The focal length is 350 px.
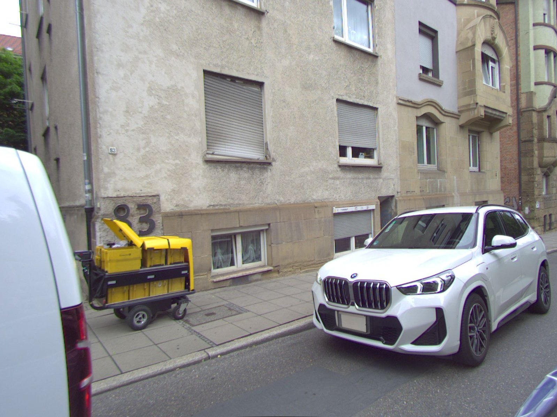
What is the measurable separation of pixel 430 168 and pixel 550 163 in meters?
13.6

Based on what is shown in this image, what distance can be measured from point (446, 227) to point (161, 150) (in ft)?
17.2

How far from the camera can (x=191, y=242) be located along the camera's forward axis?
5259 millimetres

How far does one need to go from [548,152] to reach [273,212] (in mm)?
20000

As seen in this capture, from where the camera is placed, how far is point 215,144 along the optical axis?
22.7 feet

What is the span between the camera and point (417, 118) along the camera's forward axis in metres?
13.5

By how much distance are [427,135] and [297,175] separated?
25.0ft

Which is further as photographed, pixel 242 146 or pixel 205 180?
pixel 242 146

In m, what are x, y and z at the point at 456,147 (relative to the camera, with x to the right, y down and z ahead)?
(6.93, -2.31, 13.44)

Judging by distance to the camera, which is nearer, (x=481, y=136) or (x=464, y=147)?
(x=464, y=147)

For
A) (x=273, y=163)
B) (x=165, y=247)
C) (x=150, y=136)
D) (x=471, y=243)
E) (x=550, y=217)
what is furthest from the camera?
(x=550, y=217)

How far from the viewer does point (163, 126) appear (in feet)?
20.3

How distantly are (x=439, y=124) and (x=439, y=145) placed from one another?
2.40 ft

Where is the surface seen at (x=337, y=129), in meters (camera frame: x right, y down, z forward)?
(1.56, -2.01, 9.09)

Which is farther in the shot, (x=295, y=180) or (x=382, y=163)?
(x=382, y=163)

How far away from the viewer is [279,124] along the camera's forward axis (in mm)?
7873

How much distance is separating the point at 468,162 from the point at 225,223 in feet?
37.9

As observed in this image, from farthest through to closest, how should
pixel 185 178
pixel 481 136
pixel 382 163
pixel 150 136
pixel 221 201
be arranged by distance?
pixel 481 136, pixel 382 163, pixel 221 201, pixel 185 178, pixel 150 136

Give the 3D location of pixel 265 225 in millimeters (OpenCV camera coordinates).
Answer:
(-305, 369, 7749)

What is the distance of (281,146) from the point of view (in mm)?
7934

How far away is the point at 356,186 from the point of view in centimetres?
958

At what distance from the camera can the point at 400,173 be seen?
36.1ft

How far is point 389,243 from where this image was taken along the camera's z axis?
4429 mm
